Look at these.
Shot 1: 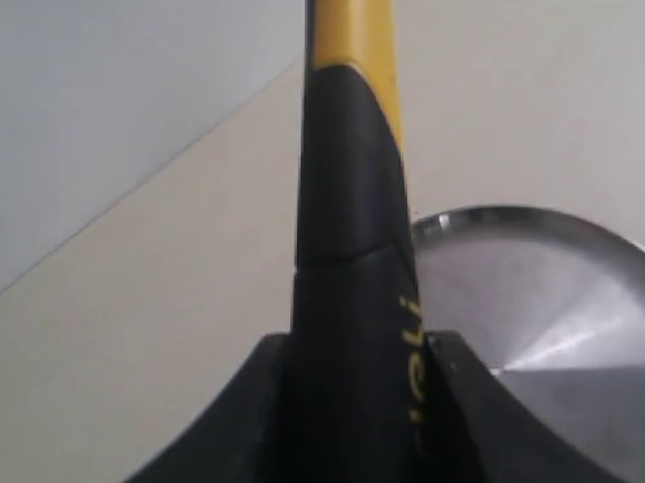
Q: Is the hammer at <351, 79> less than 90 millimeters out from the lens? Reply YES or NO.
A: NO
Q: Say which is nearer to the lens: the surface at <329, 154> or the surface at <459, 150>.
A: surface at <329, 154>
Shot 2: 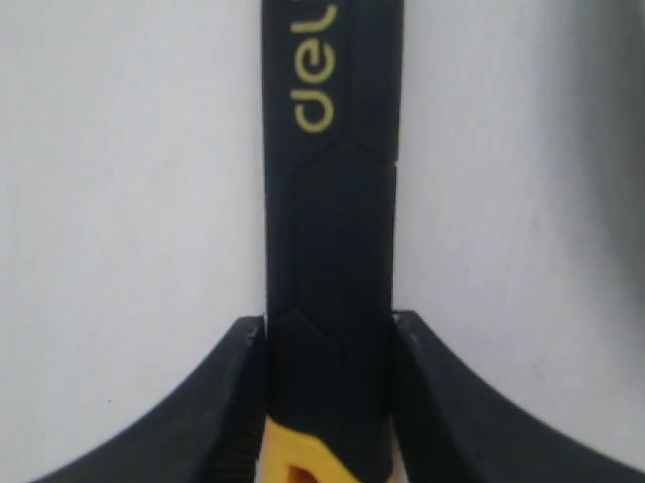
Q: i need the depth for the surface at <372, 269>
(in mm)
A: 98
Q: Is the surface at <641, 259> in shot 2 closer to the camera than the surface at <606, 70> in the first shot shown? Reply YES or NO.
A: YES
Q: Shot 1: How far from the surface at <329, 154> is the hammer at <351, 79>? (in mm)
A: 15
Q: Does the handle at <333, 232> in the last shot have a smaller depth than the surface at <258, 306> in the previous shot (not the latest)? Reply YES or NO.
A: YES
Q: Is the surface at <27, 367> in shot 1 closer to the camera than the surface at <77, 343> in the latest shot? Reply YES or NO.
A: NO
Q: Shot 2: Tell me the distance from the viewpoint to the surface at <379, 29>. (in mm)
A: 94
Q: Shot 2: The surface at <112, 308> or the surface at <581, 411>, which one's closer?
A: surface at <581, 411>
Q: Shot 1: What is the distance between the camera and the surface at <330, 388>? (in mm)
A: 96
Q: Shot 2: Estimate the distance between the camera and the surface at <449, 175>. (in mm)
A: 109
